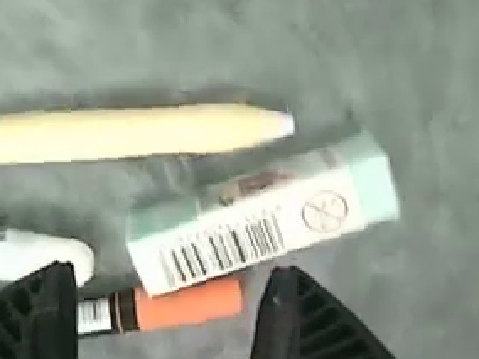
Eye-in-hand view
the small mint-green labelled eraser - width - 2.0 centimetres.
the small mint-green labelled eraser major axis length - 6.1 centimetres.
